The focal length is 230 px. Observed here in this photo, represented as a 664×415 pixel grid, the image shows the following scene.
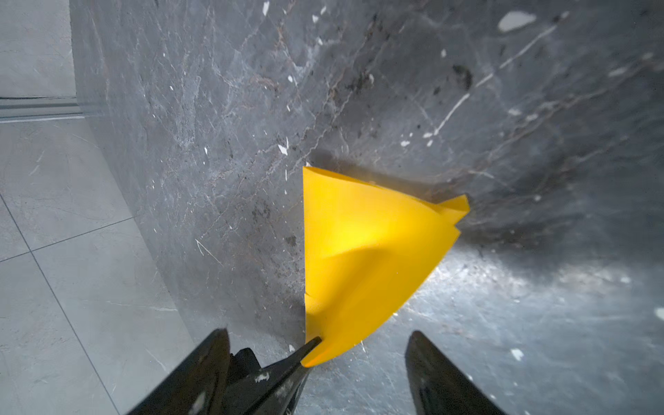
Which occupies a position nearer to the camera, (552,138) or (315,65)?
(552,138)

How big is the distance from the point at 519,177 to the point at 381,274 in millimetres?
79

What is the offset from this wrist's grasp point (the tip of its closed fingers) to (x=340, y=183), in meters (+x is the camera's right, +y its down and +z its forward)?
(0.015, -0.064, 0.043)

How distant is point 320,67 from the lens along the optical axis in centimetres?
12.5

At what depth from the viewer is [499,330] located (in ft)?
0.37

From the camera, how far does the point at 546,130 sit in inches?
3.16

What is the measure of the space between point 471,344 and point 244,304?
9.98 inches

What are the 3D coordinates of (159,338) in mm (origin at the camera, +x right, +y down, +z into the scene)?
(-418, 325, 618)

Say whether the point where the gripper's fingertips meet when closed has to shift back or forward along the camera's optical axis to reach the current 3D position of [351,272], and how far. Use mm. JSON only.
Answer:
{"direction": "forward", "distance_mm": 59}

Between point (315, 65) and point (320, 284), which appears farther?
point (320, 284)

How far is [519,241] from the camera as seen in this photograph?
9.6 centimetres

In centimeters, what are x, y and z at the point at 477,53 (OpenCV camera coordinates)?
(5.8, -5.3, 8.5)

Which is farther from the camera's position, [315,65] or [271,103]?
[271,103]

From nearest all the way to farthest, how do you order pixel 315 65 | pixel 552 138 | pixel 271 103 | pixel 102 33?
1. pixel 552 138
2. pixel 315 65
3. pixel 271 103
4. pixel 102 33

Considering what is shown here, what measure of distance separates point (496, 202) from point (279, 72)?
0.435 feet

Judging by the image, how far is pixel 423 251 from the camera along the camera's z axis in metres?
0.12

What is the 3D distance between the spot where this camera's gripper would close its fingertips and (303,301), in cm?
12.0

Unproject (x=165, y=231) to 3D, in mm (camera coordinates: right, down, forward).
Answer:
(-272, 39, 418)

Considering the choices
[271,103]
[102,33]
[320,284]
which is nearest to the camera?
[271,103]

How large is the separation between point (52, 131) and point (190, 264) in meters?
0.53

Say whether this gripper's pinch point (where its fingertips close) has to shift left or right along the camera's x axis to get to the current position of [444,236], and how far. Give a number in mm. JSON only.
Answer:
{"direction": "right", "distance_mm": 60}

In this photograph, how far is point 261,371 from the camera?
0.18 m

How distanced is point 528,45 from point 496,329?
113 mm

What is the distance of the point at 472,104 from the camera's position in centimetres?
9.0

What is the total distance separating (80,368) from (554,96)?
0.84 metres

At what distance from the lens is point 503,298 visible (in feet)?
0.35

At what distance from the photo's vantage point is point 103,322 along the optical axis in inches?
21.84
